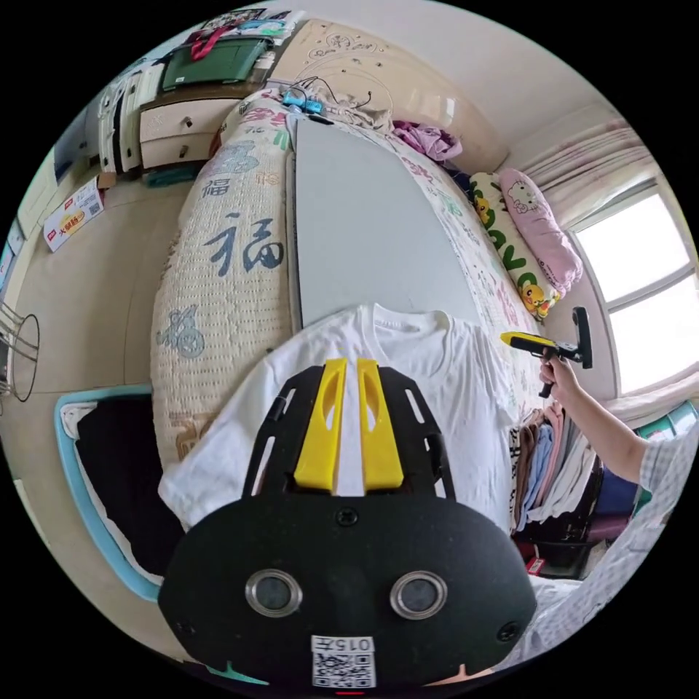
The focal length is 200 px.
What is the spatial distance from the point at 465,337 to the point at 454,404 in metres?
0.13

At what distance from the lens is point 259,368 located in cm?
18.8

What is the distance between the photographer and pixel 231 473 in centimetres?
15.1

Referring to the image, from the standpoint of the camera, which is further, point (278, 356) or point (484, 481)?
point (484, 481)

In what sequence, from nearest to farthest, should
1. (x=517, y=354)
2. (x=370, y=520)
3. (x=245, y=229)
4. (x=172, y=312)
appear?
1. (x=370, y=520)
2. (x=172, y=312)
3. (x=245, y=229)
4. (x=517, y=354)

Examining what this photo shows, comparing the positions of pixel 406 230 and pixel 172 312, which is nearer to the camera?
pixel 172 312

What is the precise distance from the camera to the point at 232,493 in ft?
0.47

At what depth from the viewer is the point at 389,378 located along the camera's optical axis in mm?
104

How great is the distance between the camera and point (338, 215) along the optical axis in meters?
0.29

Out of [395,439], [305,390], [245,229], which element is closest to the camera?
[395,439]

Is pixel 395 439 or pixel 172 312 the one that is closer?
pixel 395 439

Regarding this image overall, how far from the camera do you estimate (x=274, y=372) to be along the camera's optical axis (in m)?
0.19

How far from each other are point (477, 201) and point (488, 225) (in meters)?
0.19

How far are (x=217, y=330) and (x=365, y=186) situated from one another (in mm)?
433

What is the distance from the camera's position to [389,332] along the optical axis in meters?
0.27

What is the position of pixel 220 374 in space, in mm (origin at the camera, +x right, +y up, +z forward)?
(-132, -17, 178)

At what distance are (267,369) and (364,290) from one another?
16.6 centimetres

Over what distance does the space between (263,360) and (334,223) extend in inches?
9.41

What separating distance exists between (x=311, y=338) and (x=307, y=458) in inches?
6.31

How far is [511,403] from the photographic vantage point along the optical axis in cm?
45.5

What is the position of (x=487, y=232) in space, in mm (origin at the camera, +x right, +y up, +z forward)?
(744, 688, 855)

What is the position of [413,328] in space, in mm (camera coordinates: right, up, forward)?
(91, 43, 292)

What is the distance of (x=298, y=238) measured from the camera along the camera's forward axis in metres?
0.24
